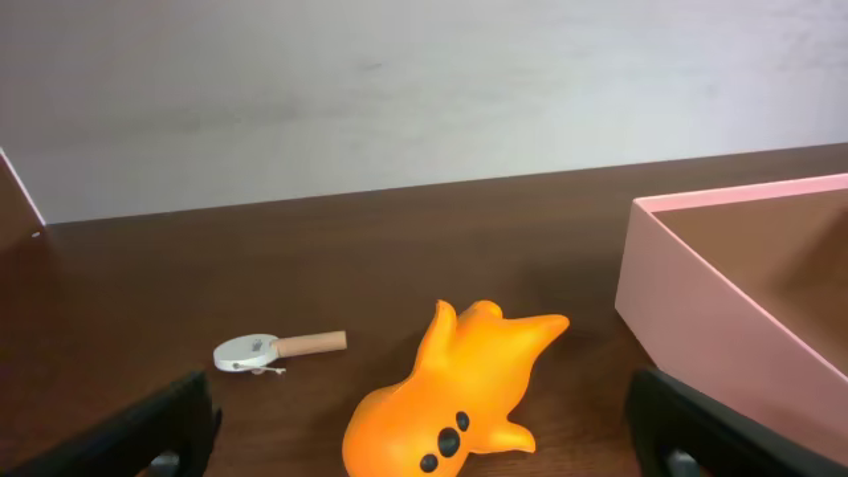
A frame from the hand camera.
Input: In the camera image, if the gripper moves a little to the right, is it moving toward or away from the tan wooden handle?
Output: away from
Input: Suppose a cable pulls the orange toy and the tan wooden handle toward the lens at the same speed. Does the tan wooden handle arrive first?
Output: no
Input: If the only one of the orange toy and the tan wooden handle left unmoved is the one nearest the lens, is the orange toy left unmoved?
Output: yes
